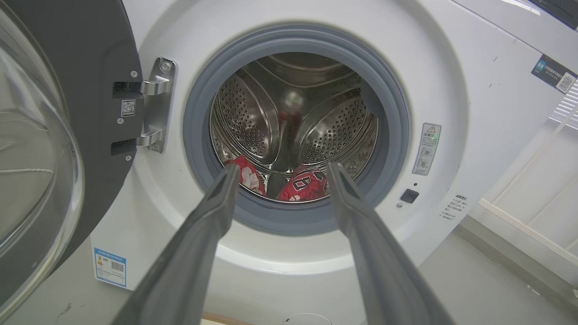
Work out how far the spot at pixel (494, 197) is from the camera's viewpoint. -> Looks like 1420 mm.
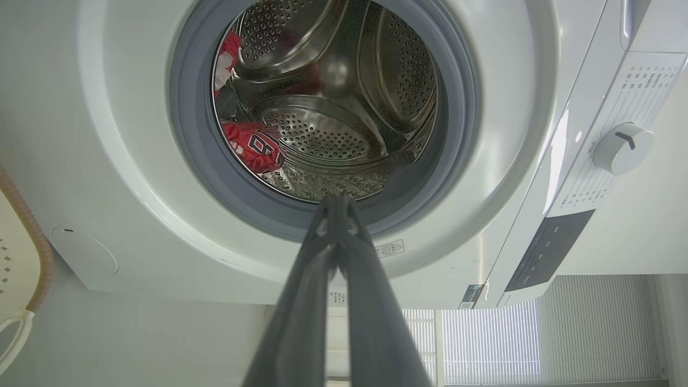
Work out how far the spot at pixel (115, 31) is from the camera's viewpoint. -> Looks like 260 mm.
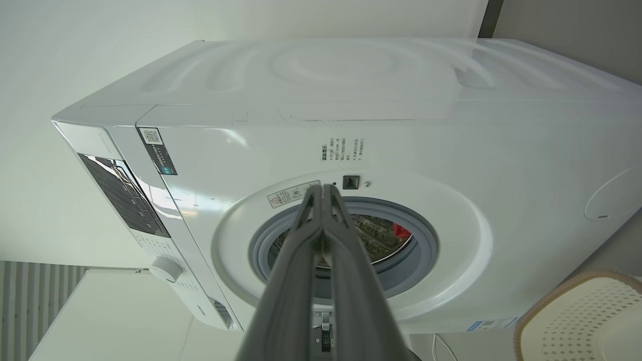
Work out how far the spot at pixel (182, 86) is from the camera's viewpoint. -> Looks like 356 mm.
